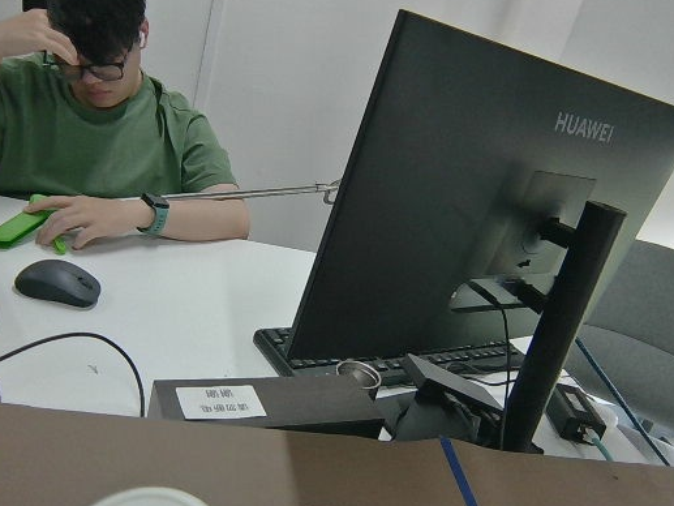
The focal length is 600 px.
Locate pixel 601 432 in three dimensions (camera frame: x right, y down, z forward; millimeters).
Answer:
(351, 238, 796)

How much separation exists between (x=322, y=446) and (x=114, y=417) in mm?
170

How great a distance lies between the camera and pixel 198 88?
2.191 metres

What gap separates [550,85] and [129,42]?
0.710 m

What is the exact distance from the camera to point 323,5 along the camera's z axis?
2180 millimetres

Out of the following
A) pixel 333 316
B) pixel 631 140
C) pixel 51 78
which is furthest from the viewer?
pixel 51 78

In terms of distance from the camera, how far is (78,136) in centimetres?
113.4

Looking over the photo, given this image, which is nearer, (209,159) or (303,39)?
(209,159)

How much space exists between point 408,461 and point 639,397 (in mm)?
1249

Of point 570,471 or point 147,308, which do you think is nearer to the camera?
point 570,471

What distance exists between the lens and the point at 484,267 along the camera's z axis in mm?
635

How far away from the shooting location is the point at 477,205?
57.9 cm

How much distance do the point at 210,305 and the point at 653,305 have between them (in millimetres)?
1205

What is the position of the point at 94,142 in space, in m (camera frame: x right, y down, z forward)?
(-0.460, -0.209, 1.147)

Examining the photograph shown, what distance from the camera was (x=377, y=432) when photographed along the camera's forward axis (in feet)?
2.080

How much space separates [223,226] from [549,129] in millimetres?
692

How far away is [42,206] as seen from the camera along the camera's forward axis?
934 mm

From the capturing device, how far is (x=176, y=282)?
0.937 m

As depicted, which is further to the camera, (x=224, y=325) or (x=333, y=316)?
(x=224, y=325)

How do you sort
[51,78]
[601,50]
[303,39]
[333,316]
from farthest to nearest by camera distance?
[303,39] → [601,50] → [51,78] → [333,316]

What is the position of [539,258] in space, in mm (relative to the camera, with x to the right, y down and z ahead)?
(229, 7, 682)

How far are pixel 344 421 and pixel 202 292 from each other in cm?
39.9

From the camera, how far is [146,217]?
1.006m
